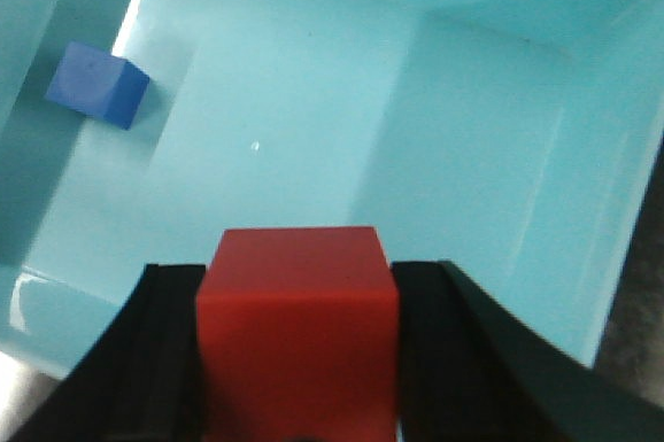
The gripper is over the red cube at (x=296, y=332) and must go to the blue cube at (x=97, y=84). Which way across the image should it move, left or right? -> left
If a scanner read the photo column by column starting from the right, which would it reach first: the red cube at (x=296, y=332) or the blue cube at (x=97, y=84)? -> the red cube
